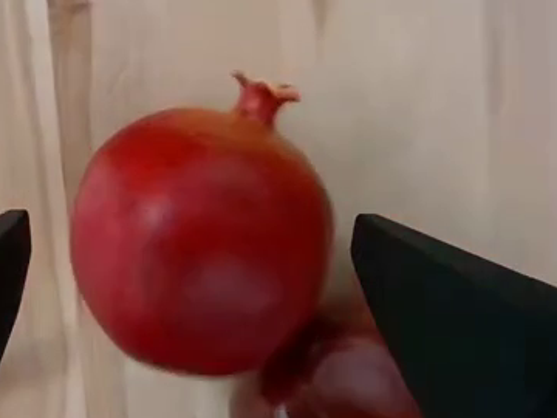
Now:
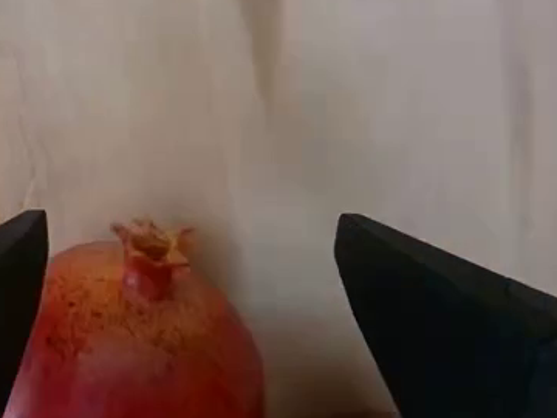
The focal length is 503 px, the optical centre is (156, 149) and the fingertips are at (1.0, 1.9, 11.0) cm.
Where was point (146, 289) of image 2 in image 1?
[262, 113]
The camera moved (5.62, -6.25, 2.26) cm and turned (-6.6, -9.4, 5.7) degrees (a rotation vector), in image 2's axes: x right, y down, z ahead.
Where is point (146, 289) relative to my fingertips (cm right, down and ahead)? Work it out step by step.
Match in image 1: (262, 113)
Lens distortion: small
Without the rotation = (262, 113) rotated by (6.6, 9.4, -5.7) degrees = (347, 35)
Disparity in y = 35 - 289 = -254 px
Pixels from centre = 35 - 149 = -114 px
Depth = (focal length · move down - pixels from centre · move ahead) / disparity = (503 · (-6.25) - (-114) · 2.26) / (-254) = (-3143.75 - (-257.64)) / (-254) = -2886.11 / (-254) = 11.4 cm
Right of the camera = (x - centre x) · depth / focal length = (146 - 156) · 11.4 / 503 = -0.2 cm
Down from the camera = (y - centre y) · depth / focal length = (289 - 149) · 11.4 / 503 = 3.2 cm
From the fingertips = (right, down, depth) - fingertips = (-0.2, 3.2, 11.4) - (1.0, 1.9, 11.0) = (-1.2, 1.3, 0.4) cm
If I closed now, would that point be between the fingertips? maybe
